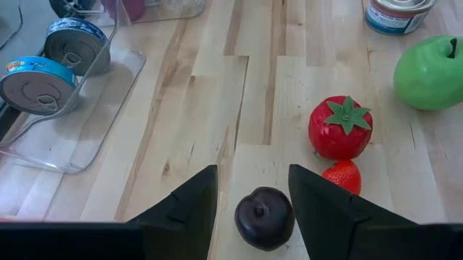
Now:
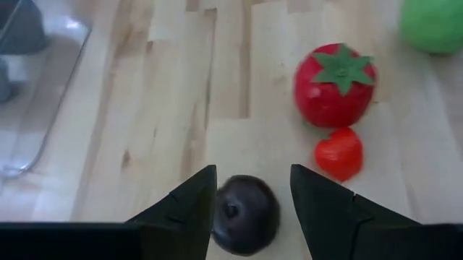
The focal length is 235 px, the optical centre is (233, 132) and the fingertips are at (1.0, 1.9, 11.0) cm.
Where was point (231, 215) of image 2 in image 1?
[259, 214]
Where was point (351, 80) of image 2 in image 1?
[353, 124]
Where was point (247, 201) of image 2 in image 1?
[270, 206]
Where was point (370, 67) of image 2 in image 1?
[369, 116]
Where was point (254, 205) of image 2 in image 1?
[276, 210]
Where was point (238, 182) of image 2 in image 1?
[264, 191]
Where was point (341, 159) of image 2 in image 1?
[343, 183]
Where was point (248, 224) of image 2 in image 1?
[271, 224]
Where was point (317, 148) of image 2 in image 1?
[324, 173]
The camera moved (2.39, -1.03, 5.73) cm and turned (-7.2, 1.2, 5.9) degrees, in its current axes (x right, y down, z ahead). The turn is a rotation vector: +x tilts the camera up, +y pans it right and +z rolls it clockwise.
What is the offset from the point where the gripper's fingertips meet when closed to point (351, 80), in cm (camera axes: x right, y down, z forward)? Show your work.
Same point in image 1: (353, 124)
Lens distortion: small
Corrected for the turn = (353, 124) rotated by (7.2, -1.2, -5.9) degrees = (346, 82)
Parallax in x = 346 − 351 = -5 px, too small to triangulate
Depth ≈ 16.9 cm
Right of the camera = (x − centre x) × depth ÷ focal length = (351 − 233) × 16.9 ÷ 235 = 8.5 cm
Down from the camera = (y − centre y) × depth ÷ focal length = (80 − 132) × 16.9 ÷ 235 = -3.7 cm
From the fingertips = (right, down, depth) − fingertips = (8.5, -3.7, 16.9) − (1.0, 1.9, 11.0) = (7.5, -5.6, 5.9) cm
Between the fingers? no
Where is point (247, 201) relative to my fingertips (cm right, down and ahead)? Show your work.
Same point in image 1: (270, 206)
Lens distortion: small
Corrected for the turn = (270, 206) rotated by (7.2, -1.2, -5.9) degrees = (270, 171)
Parallax in y = 171 − 201 = -30 px
Pixels from centre = 171 − 132 = 39 px
Depth = (focal length × move down − pixels from centre × move ahead) ÷ parallax = (235 × (-1.03) − 39 × 5.73) ÷ (-30) = (-242.05 − 223.47) ÷ (-30) = -465.52 ÷ (-30) = 15.5 cm
Right of the camera = (x − centre x) × depth ÷ focal length = (247 − 233) × 15.5 ÷ 235 = 0.9 cm
Down from the camera = (y − centre y) × depth ÷ focal length = (201 − 132) × 15.5 ÷ 235 = 4.6 cm
From the fingertips = (right, down, depth) − fingertips = (0.9, 4.6, 15.5) − (1.0, 1.9, 11.0) = (-0.1, 2.7, 4.5) cm
Between the fingers? no
